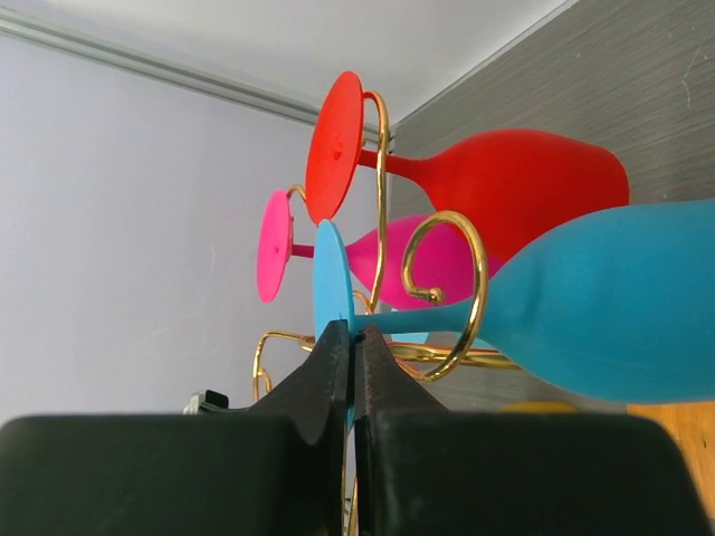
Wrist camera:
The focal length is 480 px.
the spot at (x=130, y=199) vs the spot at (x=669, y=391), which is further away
the spot at (x=130, y=199)
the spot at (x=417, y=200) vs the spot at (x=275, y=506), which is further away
the spot at (x=417, y=200)
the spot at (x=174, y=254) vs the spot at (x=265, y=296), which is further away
the spot at (x=174, y=254)
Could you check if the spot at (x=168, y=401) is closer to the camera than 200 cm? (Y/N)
Y
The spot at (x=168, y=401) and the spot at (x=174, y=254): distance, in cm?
24.4 cm
